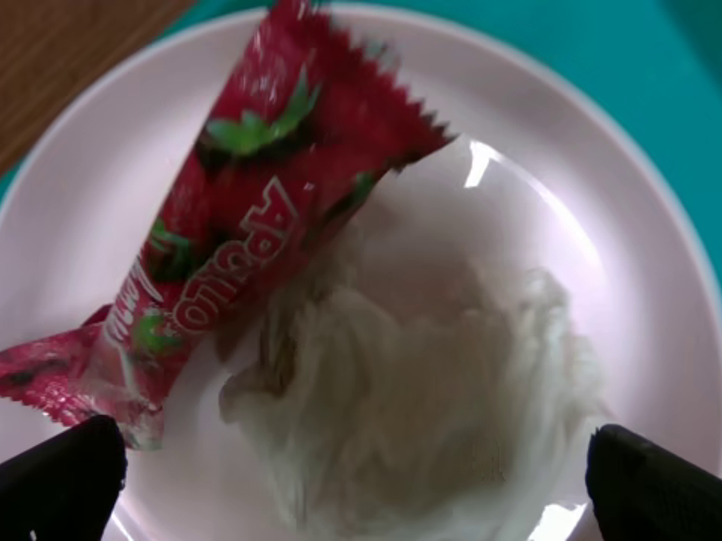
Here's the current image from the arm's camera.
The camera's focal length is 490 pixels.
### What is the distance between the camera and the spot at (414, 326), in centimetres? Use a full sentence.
The camera is separated from the spot at (414, 326) by 12.8 centimetres.

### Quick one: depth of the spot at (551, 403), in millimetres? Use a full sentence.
The estimated depth of the spot at (551, 403) from the camera is 122 millimetres.

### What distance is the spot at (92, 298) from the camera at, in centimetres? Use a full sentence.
The camera is separated from the spot at (92, 298) by 14.5 centimetres.

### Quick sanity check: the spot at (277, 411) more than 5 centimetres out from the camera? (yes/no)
Yes

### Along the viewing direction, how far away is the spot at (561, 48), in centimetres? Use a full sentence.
From where the picture was taken, the spot at (561, 48) is about 12.2 centimetres away.

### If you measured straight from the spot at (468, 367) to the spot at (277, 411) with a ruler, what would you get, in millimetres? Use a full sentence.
The distance separating the spot at (468, 367) and the spot at (277, 411) is roughly 52 millimetres.

